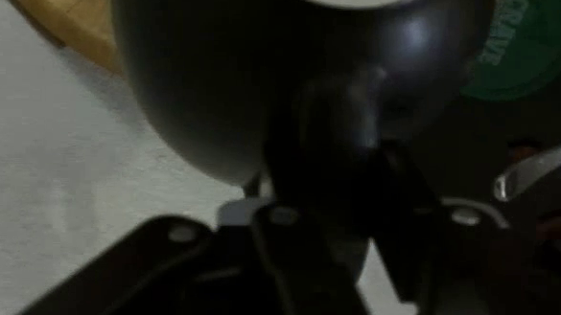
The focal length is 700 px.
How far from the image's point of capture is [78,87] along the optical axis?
0.36m

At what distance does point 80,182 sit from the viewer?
368 millimetres

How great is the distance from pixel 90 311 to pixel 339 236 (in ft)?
0.19

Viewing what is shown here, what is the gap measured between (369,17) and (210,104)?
3.8 centimetres

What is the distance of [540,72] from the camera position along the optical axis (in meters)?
0.42

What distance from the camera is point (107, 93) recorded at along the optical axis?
372 mm

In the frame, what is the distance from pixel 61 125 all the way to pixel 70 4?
2.59 inches

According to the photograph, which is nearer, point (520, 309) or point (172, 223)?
point (520, 309)

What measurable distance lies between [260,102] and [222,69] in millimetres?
10

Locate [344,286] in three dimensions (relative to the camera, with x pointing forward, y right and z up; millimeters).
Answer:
(102, 9, -18)

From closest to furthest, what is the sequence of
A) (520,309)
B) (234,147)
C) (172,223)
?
(520,309) < (172,223) < (234,147)

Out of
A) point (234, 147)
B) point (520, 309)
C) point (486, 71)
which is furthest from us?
point (486, 71)

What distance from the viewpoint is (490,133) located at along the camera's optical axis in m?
0.45

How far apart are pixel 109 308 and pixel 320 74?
0.210ft

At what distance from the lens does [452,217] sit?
131mm

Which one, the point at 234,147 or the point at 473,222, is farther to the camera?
the point at 234,147

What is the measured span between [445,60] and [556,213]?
337 millimetres

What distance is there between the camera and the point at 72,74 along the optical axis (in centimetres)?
36.4

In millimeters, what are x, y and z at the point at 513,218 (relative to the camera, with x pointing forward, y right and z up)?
(468, 146, -38)

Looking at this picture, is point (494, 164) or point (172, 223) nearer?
point (172, 223)

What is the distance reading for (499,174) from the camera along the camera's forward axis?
460 mm

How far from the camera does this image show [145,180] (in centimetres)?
38.2

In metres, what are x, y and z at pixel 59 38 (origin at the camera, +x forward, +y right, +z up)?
(0.343, -0.112, 0.060)
